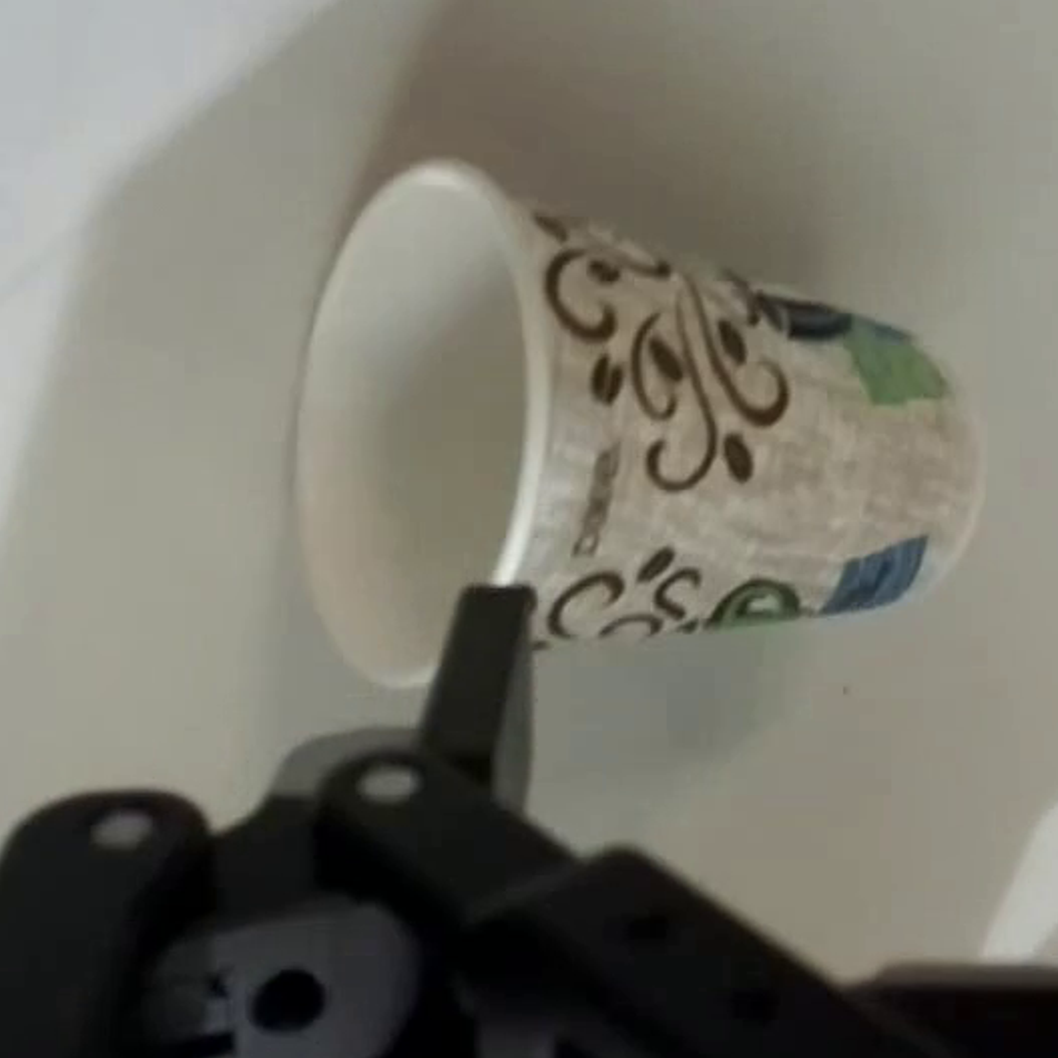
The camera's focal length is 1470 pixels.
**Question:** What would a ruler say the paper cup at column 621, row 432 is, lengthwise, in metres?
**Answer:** 0.125

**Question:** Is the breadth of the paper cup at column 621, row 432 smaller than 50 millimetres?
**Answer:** no

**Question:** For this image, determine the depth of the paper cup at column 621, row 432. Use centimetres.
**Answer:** 22.7

